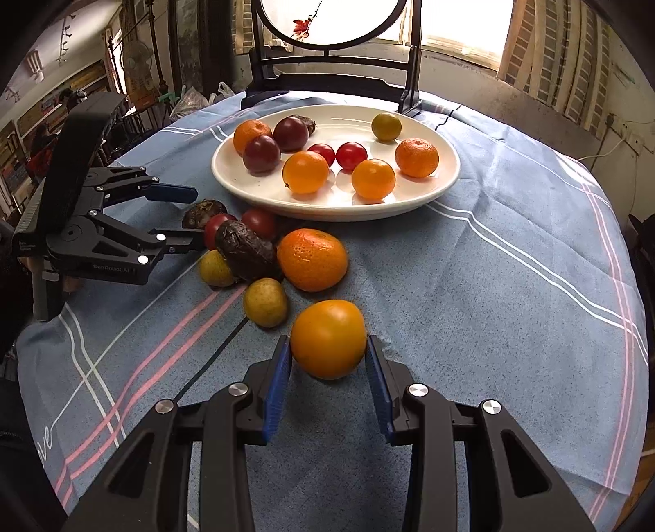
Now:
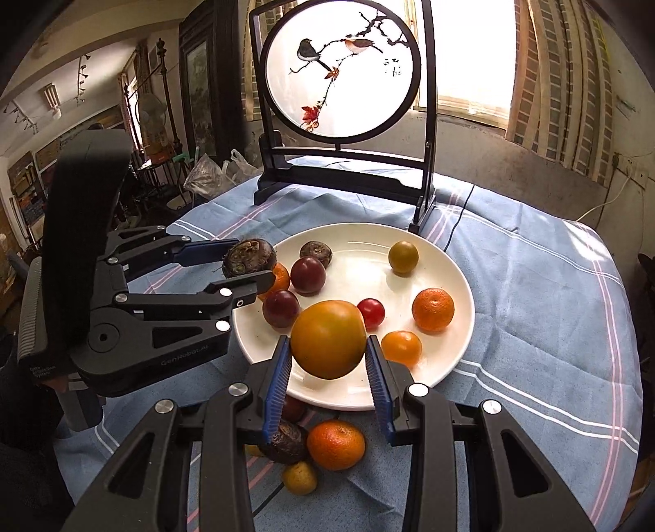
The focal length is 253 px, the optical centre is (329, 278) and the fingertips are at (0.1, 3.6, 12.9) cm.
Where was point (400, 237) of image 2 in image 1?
[383, 112]
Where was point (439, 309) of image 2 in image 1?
[422, 151]
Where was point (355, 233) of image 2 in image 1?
[339, 112]
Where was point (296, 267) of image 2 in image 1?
[279, 126]
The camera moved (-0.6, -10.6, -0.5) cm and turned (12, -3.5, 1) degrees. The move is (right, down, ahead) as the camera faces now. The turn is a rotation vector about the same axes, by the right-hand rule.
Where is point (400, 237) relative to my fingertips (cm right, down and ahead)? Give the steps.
Same point in image 1: (383, 112)
Lens distortion: too large to triangulate
Depth ≈ 32.9 cm
Right of the camera ≈ 9.7 cm
Down from the camera ≈ -5.6 cm
Offset = (right, down, depth) - fingertips = (9.7, -5.6, 32.9) - (0.1, 3.6, 12.9) = (9.6, -9.2, 20.0) cm
Between the fingers? no
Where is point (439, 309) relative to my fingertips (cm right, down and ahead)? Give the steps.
Same point in image 1: (422, 151)
Lens distortion: too large to triangulate
Depth ≈ 22.2 cm
Right of the camera ≈ 10.5 cm
Down from the camera ≈ 3.0 cm
Offset = (right, down, depth) - fingertips = (10.5, 3.0, 22.2) - (0.1, 3.6, 12.9) = (10.4, -0.6, 9.3) cm
Between the fingers? no
